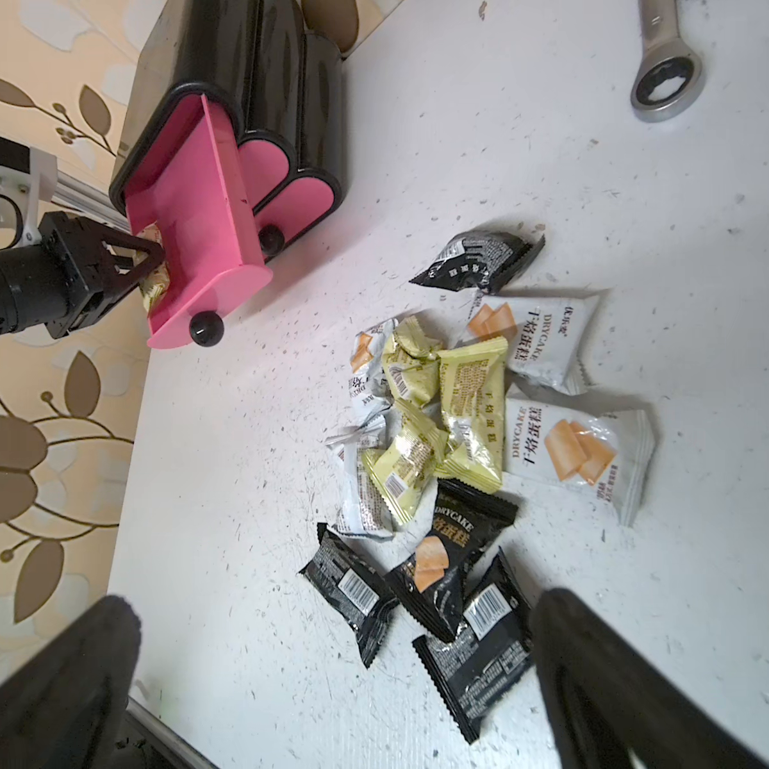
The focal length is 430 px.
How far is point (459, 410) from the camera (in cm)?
27.0
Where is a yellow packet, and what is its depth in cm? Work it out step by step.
Location: (403, 468)
Edge pixels: (388, 507), (425, 414)
Span in the image = √((425 - 388)² + (507 - 414)²) = 100 px
Physical span ≈ 7.0 cm
Depth = focal length × physical span / span in the image = 430 × 7.0 / 100 = 30.1 cm
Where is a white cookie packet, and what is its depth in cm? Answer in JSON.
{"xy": [570, 450], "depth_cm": 22.6}
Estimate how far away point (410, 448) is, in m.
0.297
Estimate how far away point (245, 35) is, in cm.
39.7
